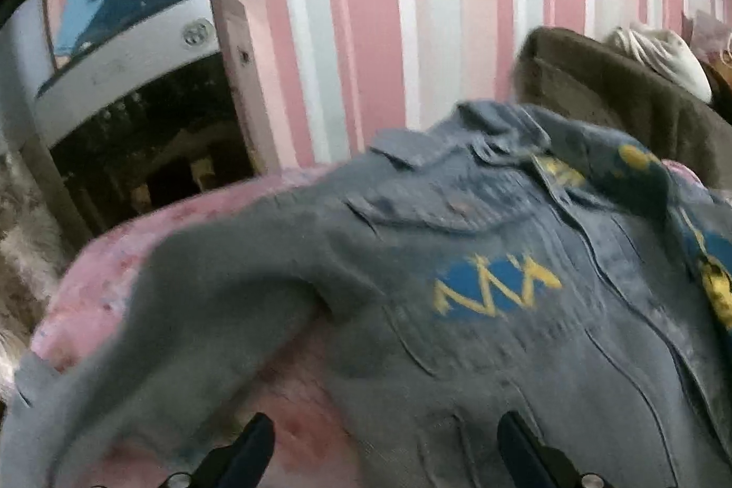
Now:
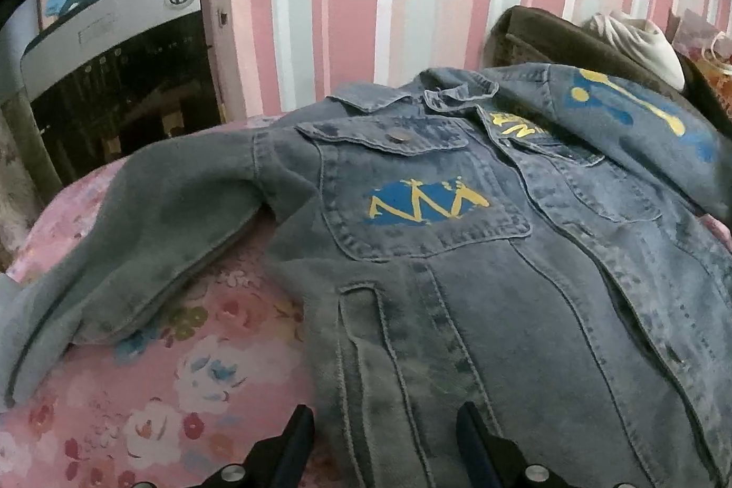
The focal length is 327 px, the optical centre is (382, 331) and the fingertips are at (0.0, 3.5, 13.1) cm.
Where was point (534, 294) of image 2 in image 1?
[614, 397]
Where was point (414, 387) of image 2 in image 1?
out of view
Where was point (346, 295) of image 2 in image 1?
[425, 426]
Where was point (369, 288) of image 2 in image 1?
[452, 415]
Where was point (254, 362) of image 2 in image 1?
out of view
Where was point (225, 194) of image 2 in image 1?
[273, 292]
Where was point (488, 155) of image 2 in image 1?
[552, 218]
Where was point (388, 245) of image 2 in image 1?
[464, 350]
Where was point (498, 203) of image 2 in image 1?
[569, 281]
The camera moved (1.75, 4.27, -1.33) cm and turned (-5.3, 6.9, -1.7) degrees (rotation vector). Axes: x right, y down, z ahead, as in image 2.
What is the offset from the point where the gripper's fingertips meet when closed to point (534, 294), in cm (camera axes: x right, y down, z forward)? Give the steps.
Same point in image 1: (614, 397)
Lens distortion: too large to triangulate
Depth by eye ~ 15.6 cm
Right of the camera ~ 7.9 cm
Down from the camera ~ -1.9 cm
From the fingertips = (right, down, depth) - fingertips = (7.9, -1.9, 15.6) - (0.0, 3.5, 13.1) = (7.9, -5.4, 2.5) cm
Would the fingertips close on that exact spot? no
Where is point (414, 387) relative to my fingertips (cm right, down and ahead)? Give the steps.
Same point in image 1: out of view, so can't triangulate
Depth by eye ~ 12.9 cm
Right of the camera = (x - centre x) * depth / focal length = (414 - 382) * 12.9 / 327 = 1.3 cm
Down from the camera = (y - centre y) * depth / focal length = (387 - 331) * 12.9 / 327 = 2.2 cm
From the fingertips = (right, down, depth) - fingertips = (1.3, 2.2, 12.9) - (0.0, 3.5, 13.1) = (1.3, -1.3, -0.2) cm
Would the fingertips close on that exact spot? maybe
